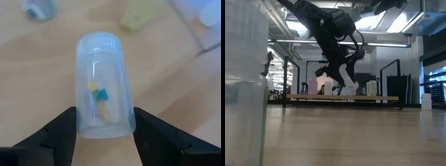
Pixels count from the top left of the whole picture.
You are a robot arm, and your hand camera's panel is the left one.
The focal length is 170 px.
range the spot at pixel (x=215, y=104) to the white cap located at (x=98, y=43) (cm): 24
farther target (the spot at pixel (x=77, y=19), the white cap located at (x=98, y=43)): spot at pixel (x=77, y=19)
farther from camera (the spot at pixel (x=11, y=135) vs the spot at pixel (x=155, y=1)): spot at pixel (x=155, y=1)
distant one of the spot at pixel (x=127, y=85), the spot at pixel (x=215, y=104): spot at pixel (x=215, y=104)
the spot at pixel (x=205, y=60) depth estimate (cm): 29
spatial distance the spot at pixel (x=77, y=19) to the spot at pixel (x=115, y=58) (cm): 9
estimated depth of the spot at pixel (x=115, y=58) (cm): 11
